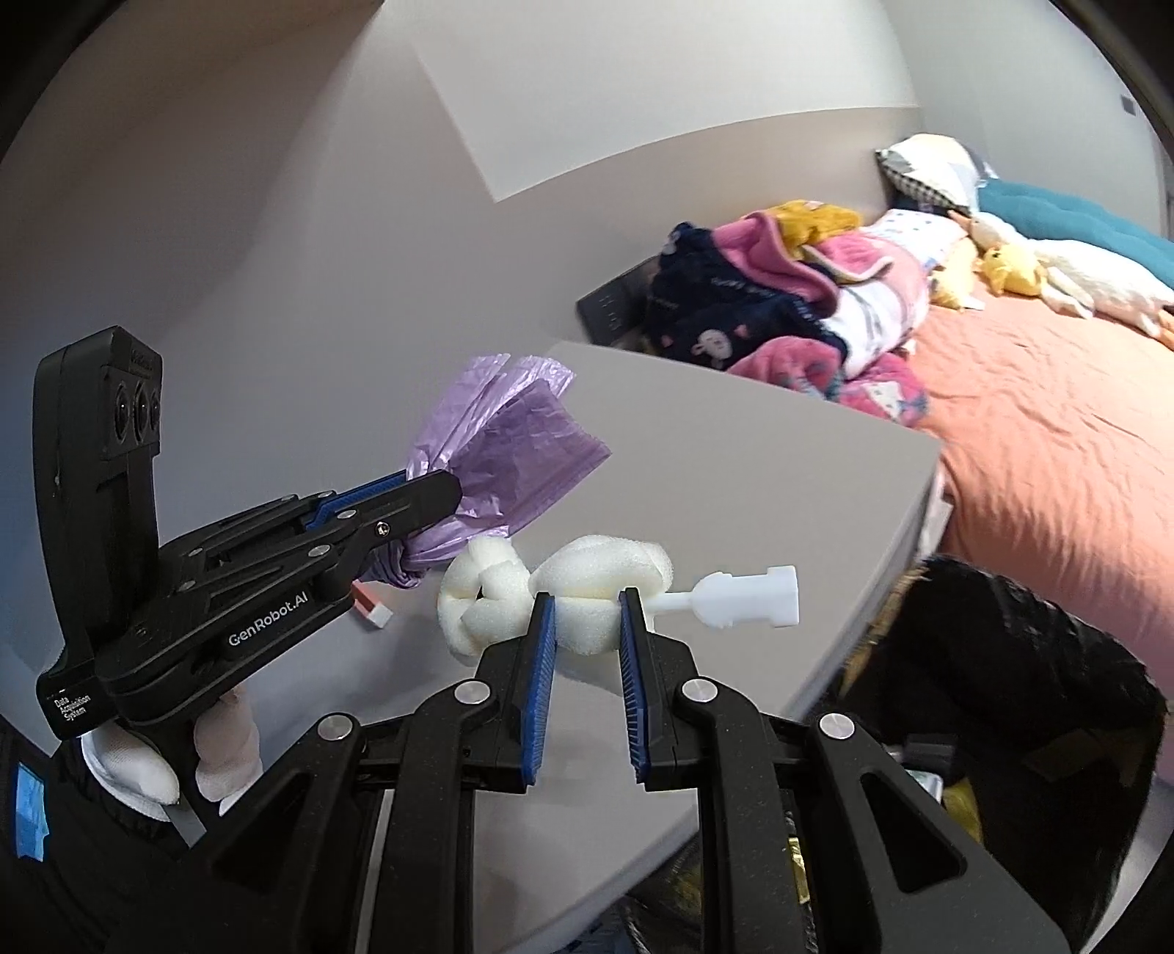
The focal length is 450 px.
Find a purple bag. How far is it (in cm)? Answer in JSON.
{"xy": [499, 428], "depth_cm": 16.8}
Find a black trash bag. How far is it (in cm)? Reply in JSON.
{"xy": [939, 657], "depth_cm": 30.8}
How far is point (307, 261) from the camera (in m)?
0.369
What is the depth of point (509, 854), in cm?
18.3
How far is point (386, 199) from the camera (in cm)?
39.0
